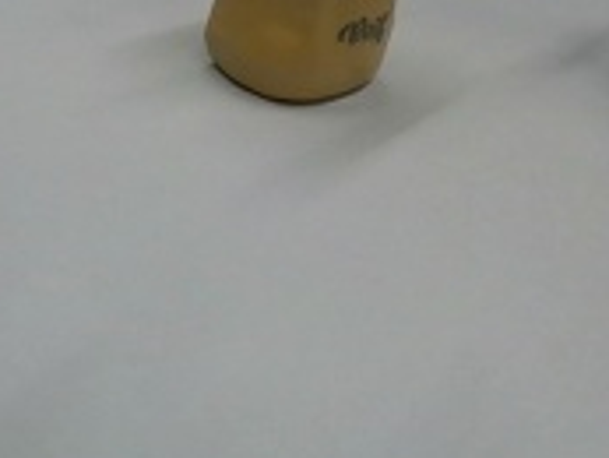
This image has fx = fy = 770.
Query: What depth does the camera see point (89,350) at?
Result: 198mm.
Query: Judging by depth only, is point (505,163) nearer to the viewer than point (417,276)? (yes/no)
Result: No.
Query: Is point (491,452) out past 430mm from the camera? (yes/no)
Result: No.
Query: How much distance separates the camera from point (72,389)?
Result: 187mm.
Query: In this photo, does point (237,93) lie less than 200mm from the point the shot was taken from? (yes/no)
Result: No.
